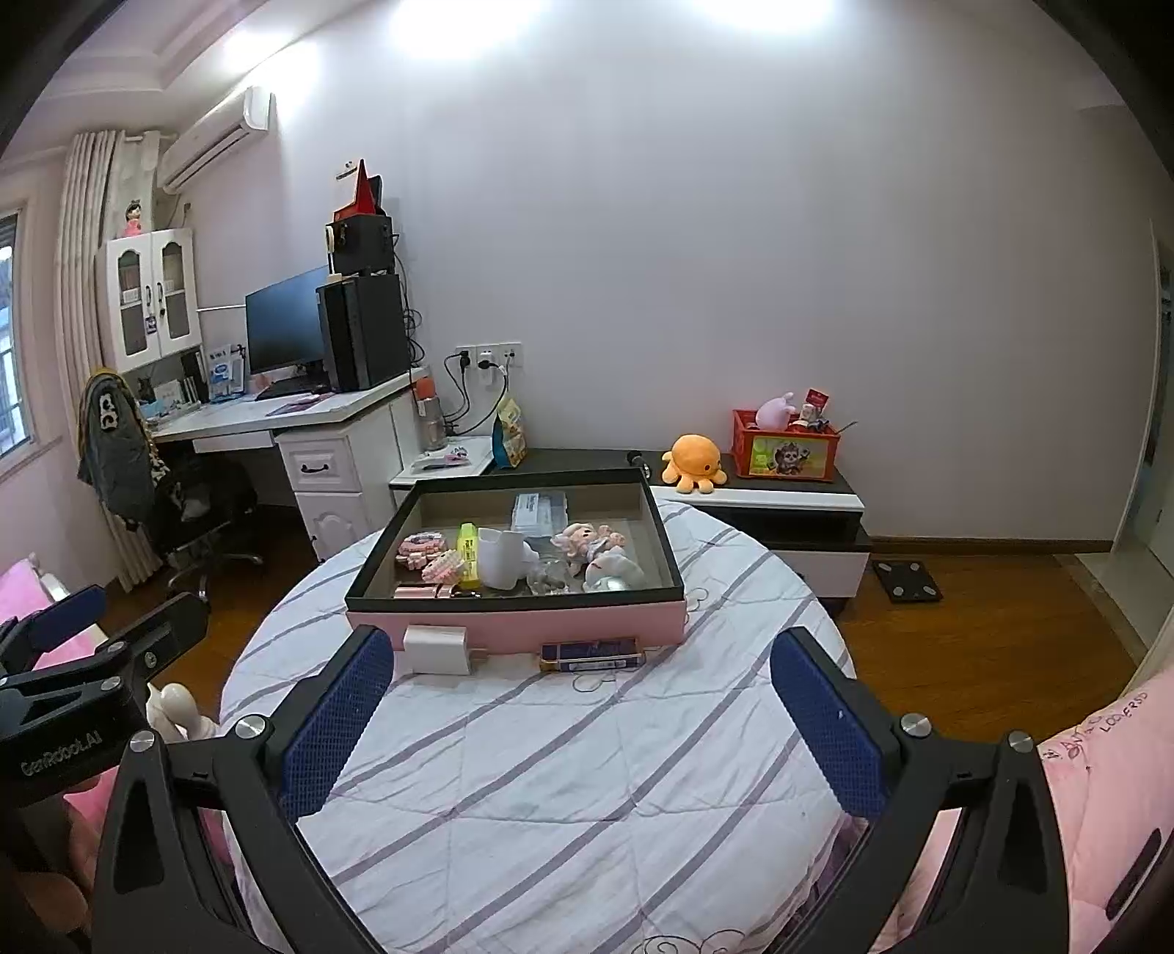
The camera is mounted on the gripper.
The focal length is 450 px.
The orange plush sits 125.9cm from the camera.
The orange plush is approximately 16.3cm in width.
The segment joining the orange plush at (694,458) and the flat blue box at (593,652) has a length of 100.4cm.
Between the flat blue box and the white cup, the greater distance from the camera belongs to the white cup.
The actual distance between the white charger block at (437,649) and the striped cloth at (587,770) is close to 14.6cm.
